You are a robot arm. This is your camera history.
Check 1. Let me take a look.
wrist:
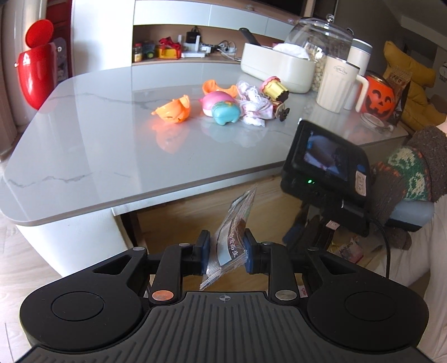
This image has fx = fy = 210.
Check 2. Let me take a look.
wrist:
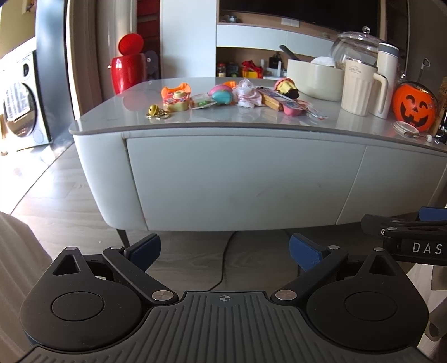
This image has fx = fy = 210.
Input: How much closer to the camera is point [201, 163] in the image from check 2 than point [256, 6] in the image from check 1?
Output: 99.9 cm
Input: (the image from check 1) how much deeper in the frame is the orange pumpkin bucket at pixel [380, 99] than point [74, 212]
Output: 31.4 cm
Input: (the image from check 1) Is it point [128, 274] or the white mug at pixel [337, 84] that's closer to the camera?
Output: Point [128, 274]
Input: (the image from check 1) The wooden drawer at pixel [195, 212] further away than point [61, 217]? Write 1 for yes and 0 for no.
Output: 1
